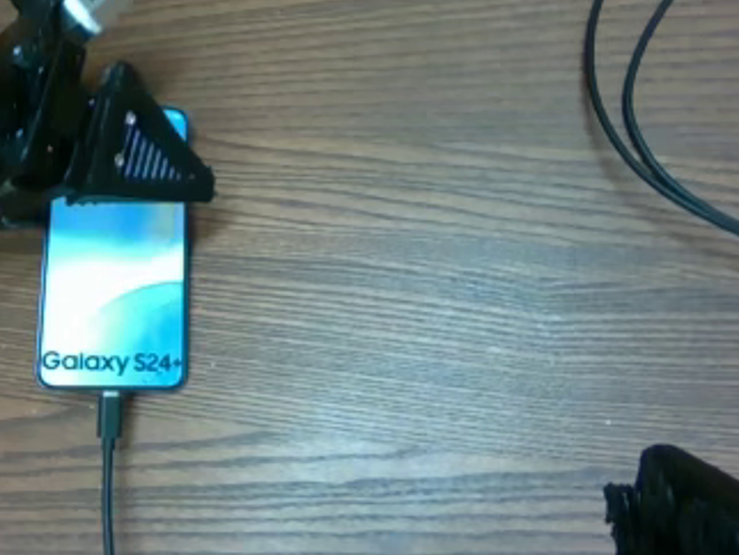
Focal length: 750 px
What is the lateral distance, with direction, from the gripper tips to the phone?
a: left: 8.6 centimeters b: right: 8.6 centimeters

a

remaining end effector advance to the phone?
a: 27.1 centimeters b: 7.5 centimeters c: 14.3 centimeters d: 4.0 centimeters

a

